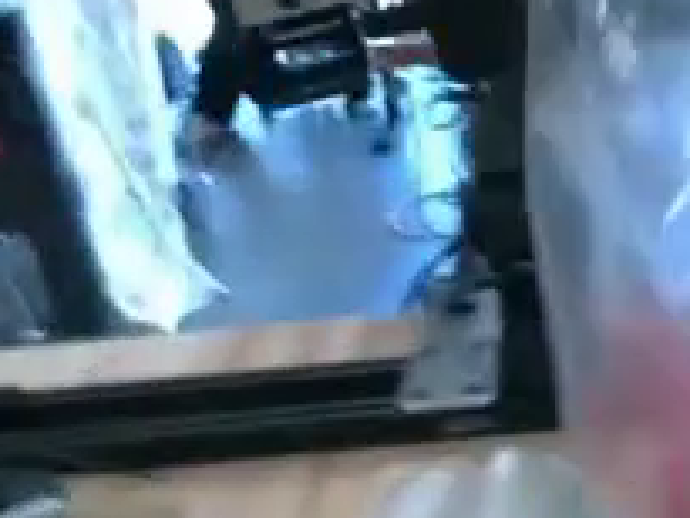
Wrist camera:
pixel (328, 482) depth value: 59 centimeters
depth at pixel (15, 391): 72 centimeters
pixel (277, 509) depth: 57 centimeters
camera depth of pixel (169, 183): 325 centimeters
depth at pixel (489, 459): 57 centimeters
pixel (173, 452) distance from viewpoint: 64 centimeters
distance pixel (196, 179) to pixel (15, 391): 325 centimeters
pixel (196, 179) observed depth: 394 centimeters
